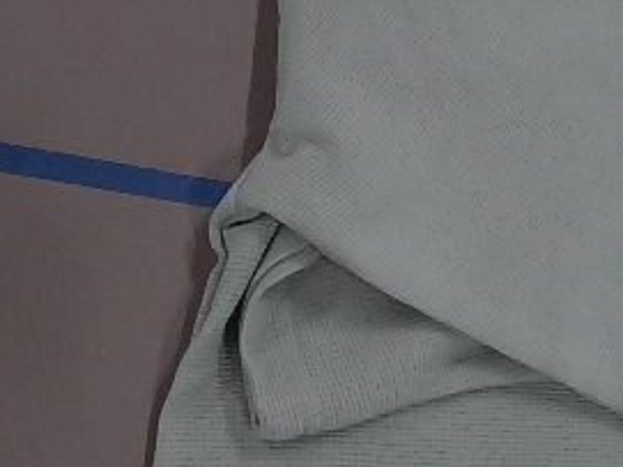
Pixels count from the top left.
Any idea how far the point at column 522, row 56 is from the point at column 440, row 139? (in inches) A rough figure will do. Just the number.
2
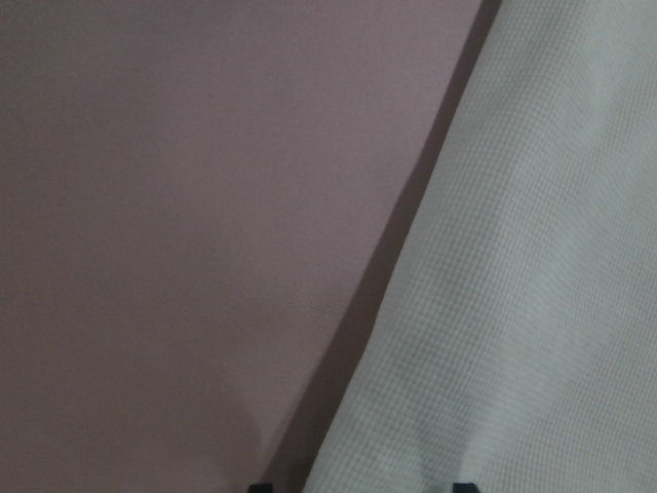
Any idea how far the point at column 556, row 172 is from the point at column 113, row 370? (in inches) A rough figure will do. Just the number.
7
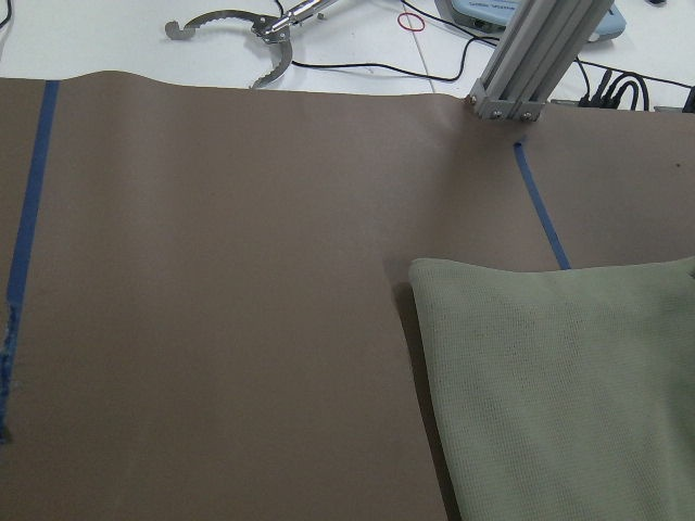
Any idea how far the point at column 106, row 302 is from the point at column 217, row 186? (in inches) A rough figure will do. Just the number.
5
